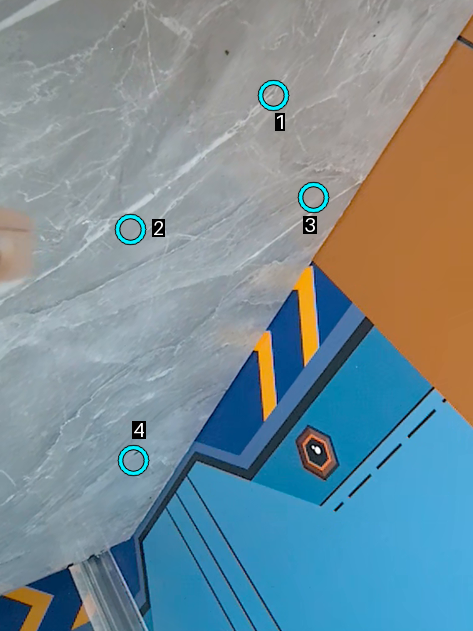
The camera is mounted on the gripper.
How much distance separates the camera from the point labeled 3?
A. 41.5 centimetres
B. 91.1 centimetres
A. 41.5 centimetres
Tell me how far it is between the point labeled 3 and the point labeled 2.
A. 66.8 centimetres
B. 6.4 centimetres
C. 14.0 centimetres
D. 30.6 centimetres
C. 14.0 centimetres
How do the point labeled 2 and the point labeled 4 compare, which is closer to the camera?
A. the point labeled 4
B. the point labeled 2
B. the point labeled 2
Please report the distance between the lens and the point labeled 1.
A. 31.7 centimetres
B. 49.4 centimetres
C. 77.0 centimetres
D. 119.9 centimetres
A. 31.7 centimetres
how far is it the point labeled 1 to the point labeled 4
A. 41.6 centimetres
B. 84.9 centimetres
A. 41.6 centimetres
